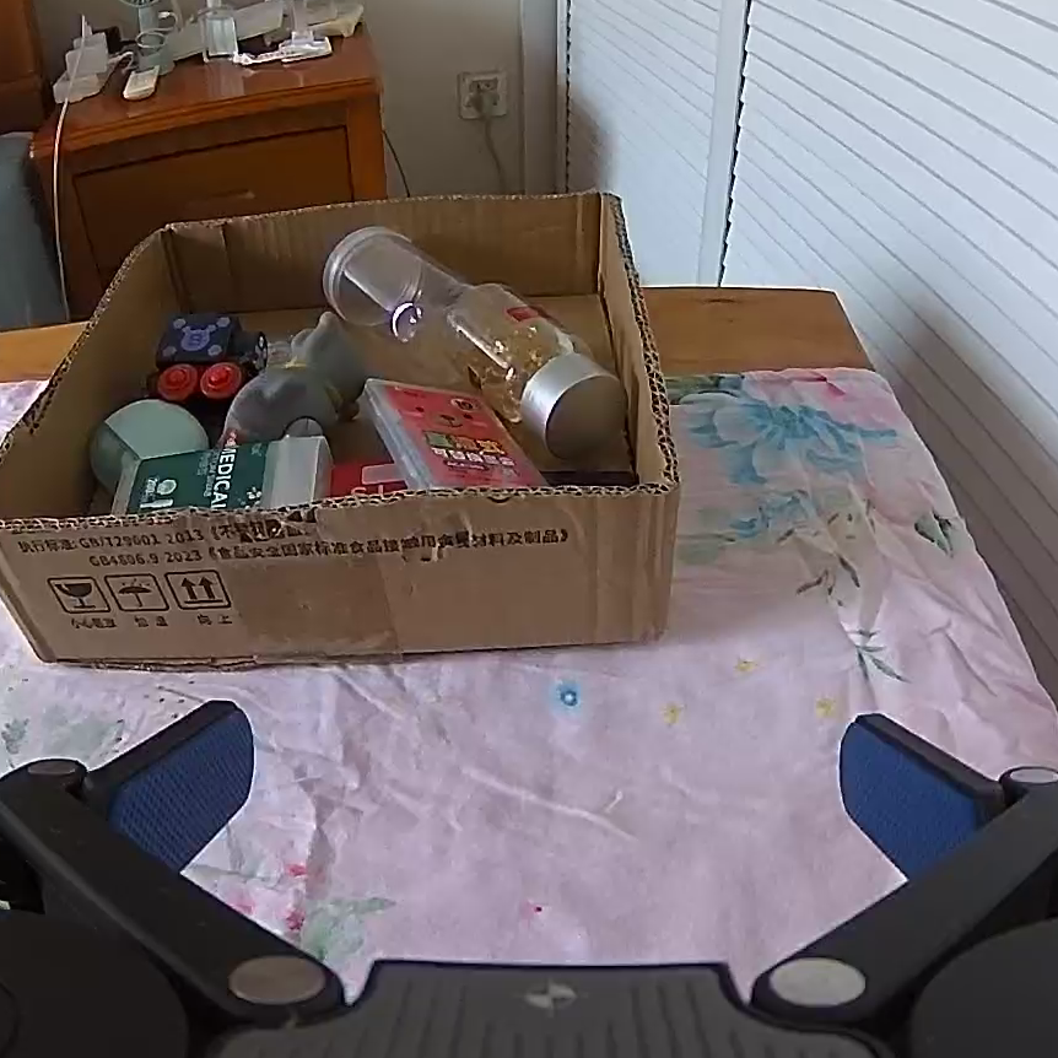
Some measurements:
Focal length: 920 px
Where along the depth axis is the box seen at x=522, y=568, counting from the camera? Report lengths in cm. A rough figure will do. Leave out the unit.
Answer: 30
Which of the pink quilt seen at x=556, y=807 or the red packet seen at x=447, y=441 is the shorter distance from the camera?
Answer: pink quilt
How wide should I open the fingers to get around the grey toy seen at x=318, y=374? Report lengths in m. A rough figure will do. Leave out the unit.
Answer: 0.04
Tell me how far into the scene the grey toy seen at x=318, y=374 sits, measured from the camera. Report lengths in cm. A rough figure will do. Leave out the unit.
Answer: 37
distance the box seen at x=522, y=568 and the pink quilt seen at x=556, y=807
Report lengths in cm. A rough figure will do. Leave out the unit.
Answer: 8
